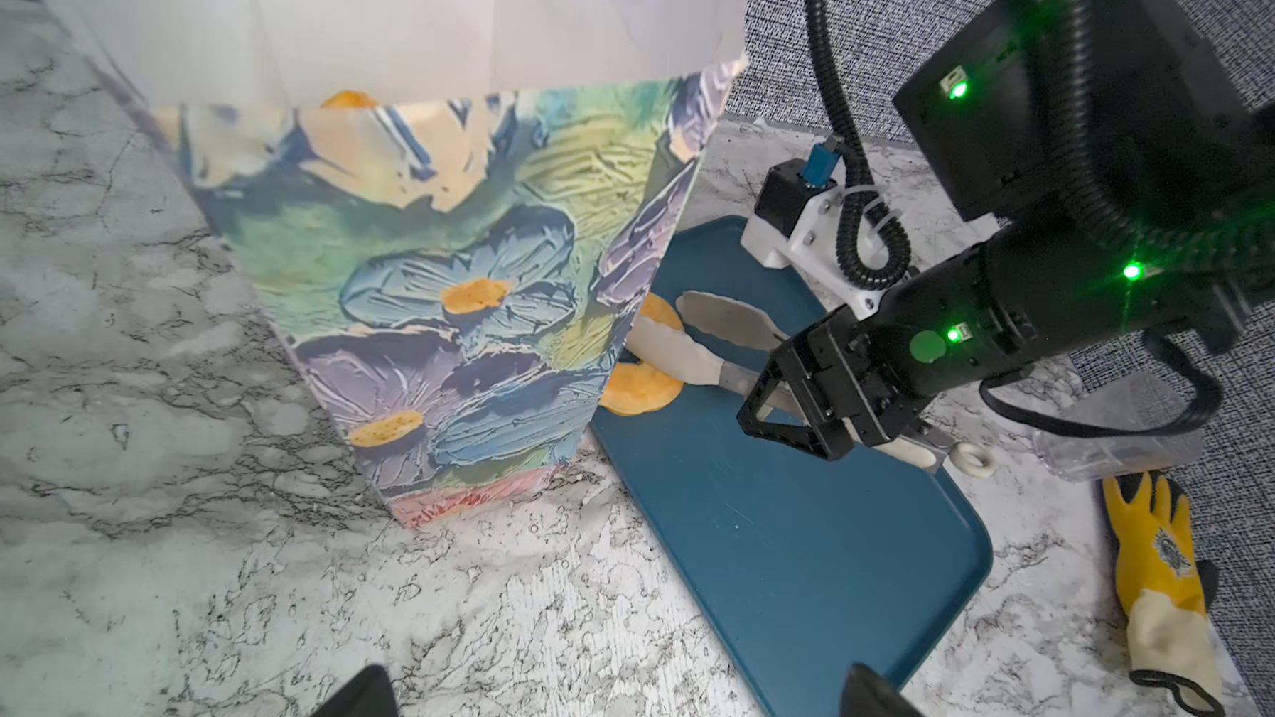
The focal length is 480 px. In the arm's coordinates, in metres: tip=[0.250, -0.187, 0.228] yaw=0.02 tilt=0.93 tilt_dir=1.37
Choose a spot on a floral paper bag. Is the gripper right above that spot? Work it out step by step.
Floral paper bag: at (448, 239)
Spot straight below the gripper: (502, 668)
Gap right in the image ≈ -0.041 m
Gap up in the image ≈ 0.085 m
Image right, in the arm's axes = (cos(yaw), sin(yaw)) = (cos(0.02), sin(0.02)) = (1.000, 0.020)
Image up, in the arm's axes = (-sin(yaw), cos(yaw)) = (-0.020, 1.000)
Move = gap right · image right + gap up · image up = -0.041 · (1.000, 0.020) + 0.085 · (-0.020, 1.000) = (-0.043, 0.084) m
Target = tip + move = (0.250, -0.187) + (-0.043, 0.084) = (0.207, -0.103) m
Distance to move = √((-0.043)² + 0.084²) = 0.094 m
Lined up (within 0.02 m)? 0.094 ≥ 0.02, so no
